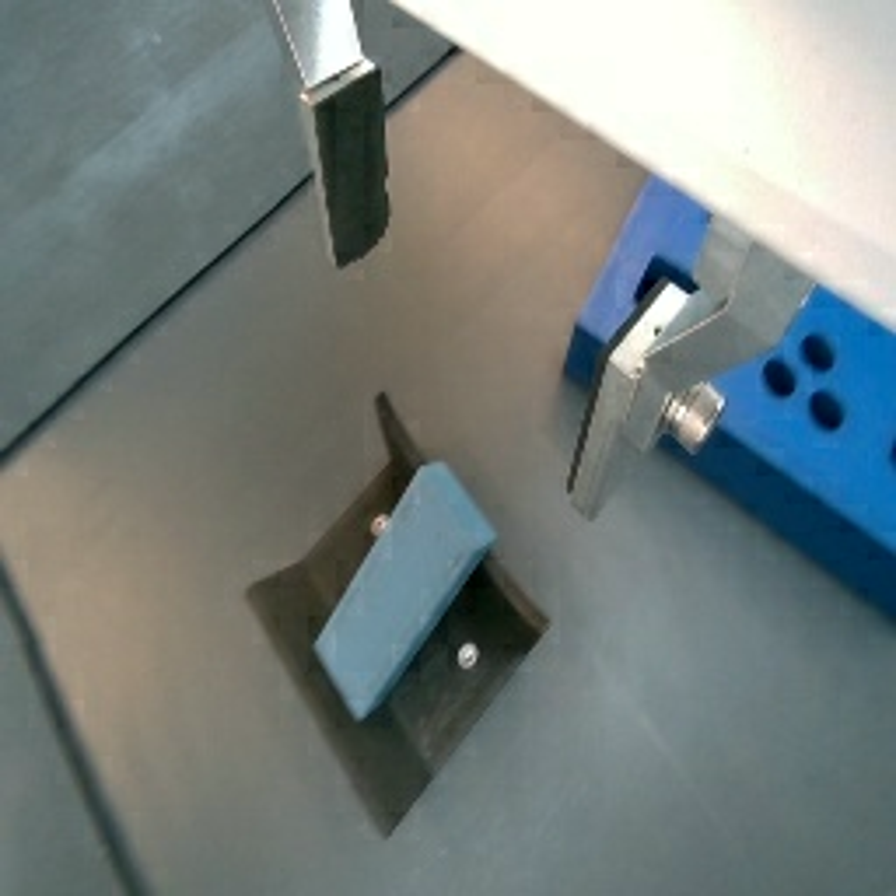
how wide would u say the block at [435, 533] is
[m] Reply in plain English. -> A grasp on the block at [435, 533] requires a jaw opening of about 0.04 m.
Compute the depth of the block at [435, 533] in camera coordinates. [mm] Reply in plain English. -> The range from the camera to the block at [435, 533] is 253 mm.
